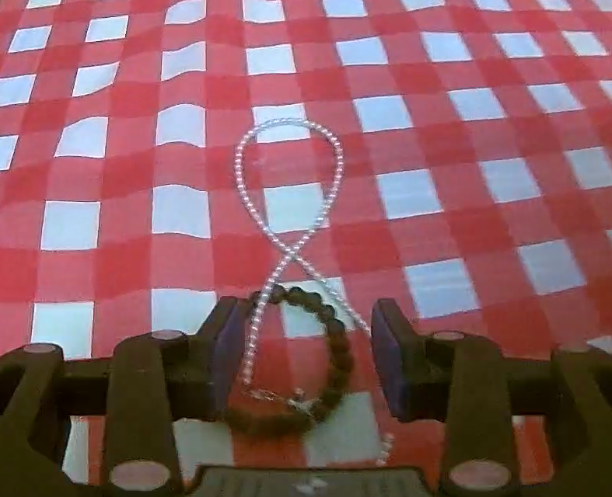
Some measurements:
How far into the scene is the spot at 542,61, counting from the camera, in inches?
13.1 in.
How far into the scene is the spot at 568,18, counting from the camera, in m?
0.365 m.
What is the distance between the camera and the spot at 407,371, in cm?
10.1 cm.
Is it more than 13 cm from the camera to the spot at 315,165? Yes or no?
Yes.
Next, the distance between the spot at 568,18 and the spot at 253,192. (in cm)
27.2 cm.
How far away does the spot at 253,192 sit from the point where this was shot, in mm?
271 mm.
